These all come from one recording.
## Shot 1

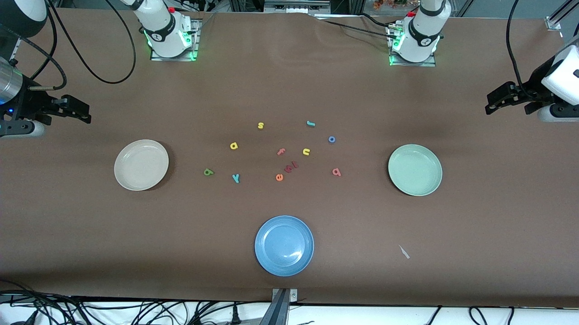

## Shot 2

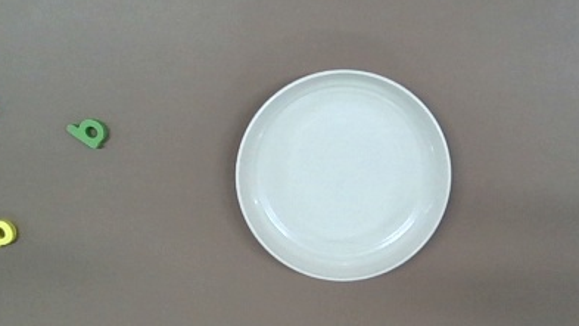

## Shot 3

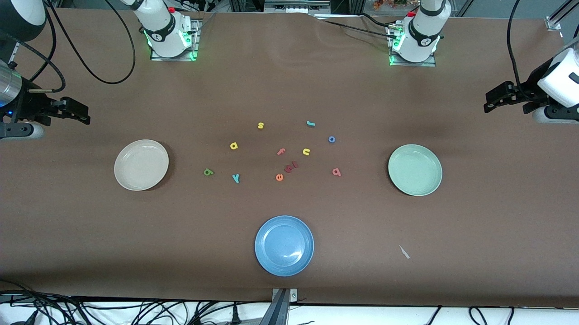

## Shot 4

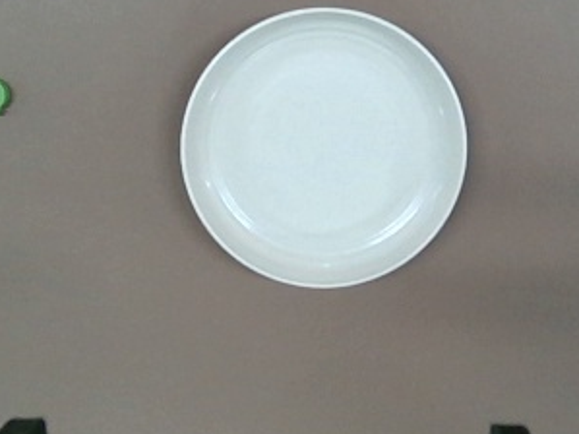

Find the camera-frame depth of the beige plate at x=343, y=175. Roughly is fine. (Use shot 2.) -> 54 cm
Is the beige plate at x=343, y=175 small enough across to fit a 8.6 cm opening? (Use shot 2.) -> nope
